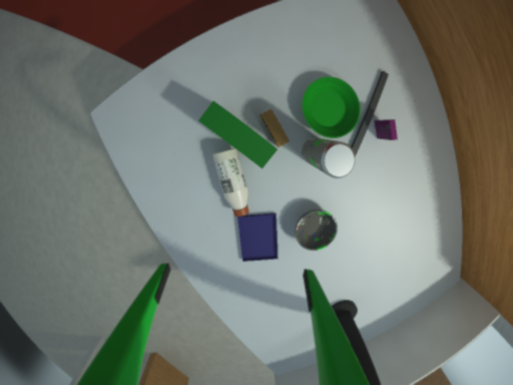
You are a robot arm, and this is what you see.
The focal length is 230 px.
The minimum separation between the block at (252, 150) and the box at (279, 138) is 0.8 cm.
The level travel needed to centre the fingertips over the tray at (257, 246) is 14.8 cm.
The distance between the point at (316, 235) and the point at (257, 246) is 13.0 cm.
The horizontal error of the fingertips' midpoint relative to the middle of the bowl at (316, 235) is 18.3 cm.
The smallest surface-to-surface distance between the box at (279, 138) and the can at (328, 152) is 3.0 cm.
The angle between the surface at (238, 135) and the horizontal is 0 deg.
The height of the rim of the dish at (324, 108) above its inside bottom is 2.4 cm.
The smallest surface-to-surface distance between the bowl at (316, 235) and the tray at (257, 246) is 3.7 cm.
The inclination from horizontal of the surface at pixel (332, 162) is 0 deg.
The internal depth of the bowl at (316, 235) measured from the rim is 3.1 cm.
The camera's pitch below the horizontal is 74 deg.
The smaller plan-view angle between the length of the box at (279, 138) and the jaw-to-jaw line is 59 deg.
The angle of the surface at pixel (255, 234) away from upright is 90 deg.
